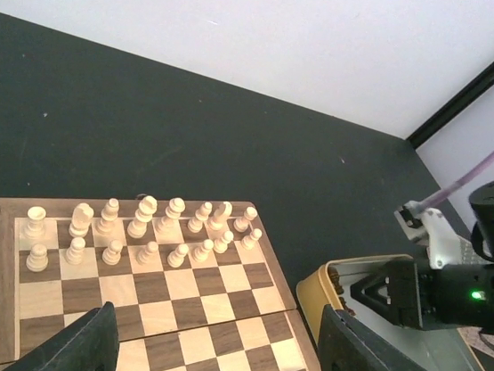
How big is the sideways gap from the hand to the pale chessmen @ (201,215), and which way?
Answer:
Left: 2.0 centimeters
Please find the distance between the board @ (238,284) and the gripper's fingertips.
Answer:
Approximately 27.6 centimeters
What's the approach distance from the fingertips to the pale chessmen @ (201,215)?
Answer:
Approximately 25.1 centimeters
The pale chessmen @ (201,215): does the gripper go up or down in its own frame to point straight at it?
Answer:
Down
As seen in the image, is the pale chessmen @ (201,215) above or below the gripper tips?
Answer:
Above
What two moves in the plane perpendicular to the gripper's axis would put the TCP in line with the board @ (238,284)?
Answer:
Right: 1.9 centimeters, down: 15.9 centimeters
